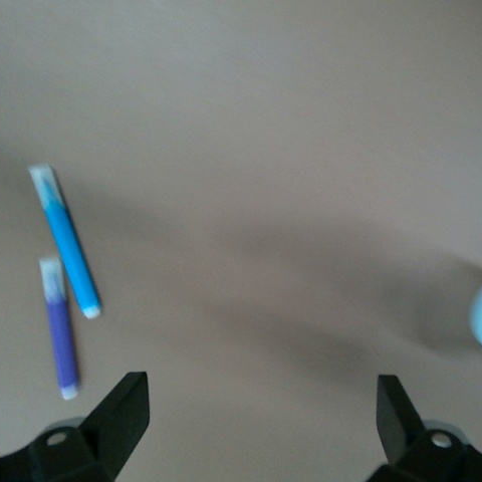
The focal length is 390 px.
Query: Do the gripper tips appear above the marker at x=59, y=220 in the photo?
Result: No
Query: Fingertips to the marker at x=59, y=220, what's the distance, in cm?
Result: About 25.9 centimetres
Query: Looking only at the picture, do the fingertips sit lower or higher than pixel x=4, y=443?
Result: Higher
